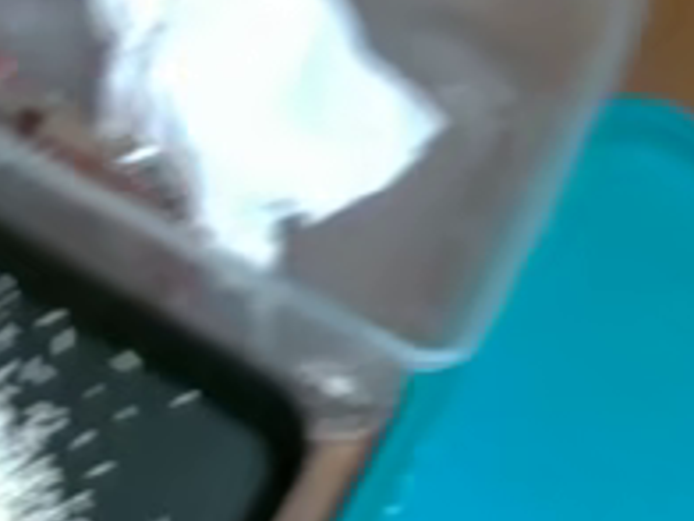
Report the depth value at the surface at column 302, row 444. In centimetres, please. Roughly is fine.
44 centimetres
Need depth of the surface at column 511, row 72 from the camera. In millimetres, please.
527 millimetres
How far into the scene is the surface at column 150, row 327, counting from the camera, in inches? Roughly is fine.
17 inches
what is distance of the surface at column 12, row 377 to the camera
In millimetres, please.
438 millimetres
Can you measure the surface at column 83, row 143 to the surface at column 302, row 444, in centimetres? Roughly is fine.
14 centimetres
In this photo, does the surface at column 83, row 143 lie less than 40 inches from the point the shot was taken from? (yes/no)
yes
